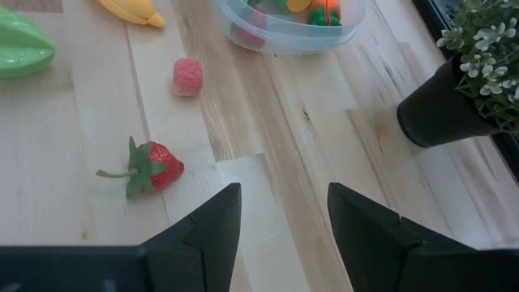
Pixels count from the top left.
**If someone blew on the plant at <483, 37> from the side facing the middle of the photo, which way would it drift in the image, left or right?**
Right.

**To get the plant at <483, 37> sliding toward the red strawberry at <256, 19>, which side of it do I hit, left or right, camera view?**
Right.

